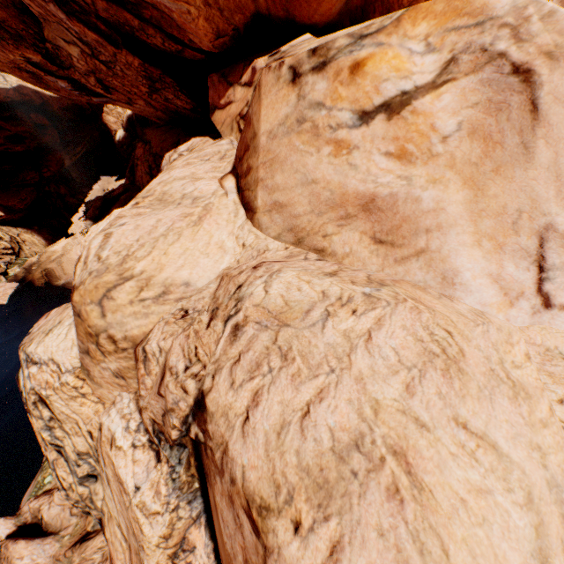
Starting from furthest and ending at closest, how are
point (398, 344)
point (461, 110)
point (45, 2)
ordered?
point (45, 2)
point (461, 110)
point (398, 344)

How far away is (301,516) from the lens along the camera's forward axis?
215cm

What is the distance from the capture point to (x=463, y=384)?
260 cm

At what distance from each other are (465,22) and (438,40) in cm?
35

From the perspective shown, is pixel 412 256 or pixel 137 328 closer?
pixel 412 256

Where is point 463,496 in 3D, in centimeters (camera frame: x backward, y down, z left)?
(-206, 157, -133)

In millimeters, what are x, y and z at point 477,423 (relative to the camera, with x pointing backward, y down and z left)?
(-2396, 1202, -1659)

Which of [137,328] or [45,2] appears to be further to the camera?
[45,2]

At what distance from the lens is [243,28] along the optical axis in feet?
30.7

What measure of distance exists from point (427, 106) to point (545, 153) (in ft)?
5.39

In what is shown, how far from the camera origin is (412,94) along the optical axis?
4191 millimetres

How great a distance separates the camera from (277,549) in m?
2.14

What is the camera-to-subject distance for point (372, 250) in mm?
4750

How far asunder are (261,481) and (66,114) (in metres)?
45.4

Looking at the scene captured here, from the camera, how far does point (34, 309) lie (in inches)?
841

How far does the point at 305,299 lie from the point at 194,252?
2918 mm

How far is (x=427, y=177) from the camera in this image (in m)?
4.23

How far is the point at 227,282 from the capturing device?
460 cm

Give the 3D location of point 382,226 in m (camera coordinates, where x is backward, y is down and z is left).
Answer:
(-4.63, -0.92, -1.66)

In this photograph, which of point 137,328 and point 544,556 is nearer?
point 544,556

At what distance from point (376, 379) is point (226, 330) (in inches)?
78.2

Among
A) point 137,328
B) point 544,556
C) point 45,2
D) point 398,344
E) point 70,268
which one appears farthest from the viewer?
point 70,268

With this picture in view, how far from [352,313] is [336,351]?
519 mm
